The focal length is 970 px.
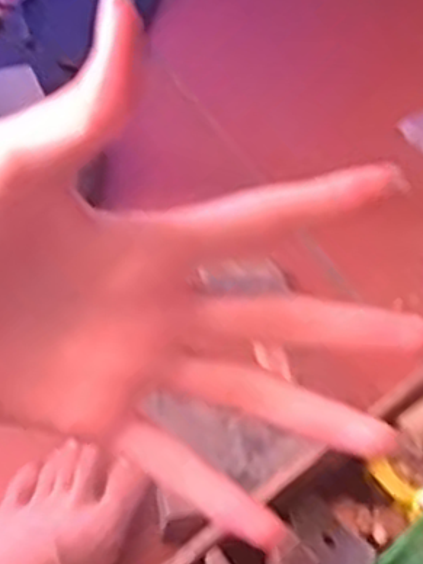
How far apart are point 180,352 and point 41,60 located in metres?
0.636

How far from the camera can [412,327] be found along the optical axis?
0.321m

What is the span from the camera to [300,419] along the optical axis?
328 mm

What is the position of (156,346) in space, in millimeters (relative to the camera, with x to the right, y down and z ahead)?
(-18, 21, 317)

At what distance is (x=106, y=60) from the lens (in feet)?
0.851

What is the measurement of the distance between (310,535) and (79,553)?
151 millimetres

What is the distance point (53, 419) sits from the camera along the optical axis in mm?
318

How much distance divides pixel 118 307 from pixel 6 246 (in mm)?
42

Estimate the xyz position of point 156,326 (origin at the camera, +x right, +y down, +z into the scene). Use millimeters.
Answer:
(-18, 14, 315)

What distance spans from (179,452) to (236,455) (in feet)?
1.175

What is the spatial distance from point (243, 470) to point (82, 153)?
435 millimetres

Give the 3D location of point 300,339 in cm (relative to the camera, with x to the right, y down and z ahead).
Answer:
(2.9, 1.9, 32.4)

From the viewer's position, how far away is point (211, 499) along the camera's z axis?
12.58 inches

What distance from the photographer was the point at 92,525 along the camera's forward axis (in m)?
0.657

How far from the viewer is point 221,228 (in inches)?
12.18

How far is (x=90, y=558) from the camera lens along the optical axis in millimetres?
631

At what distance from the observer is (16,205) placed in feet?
0.917
